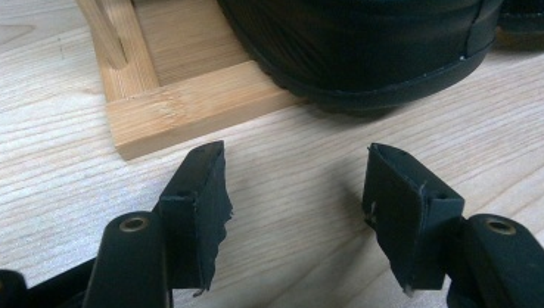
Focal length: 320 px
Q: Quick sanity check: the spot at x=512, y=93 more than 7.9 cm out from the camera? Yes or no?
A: yes
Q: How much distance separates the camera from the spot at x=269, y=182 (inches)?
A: 4.4 in
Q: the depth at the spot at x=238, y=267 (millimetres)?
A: 97 mm
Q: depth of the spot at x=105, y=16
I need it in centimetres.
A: 11.3 cm
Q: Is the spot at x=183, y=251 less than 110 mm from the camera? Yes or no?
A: yes
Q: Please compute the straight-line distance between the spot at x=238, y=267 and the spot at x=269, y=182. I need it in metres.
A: 0.031 m
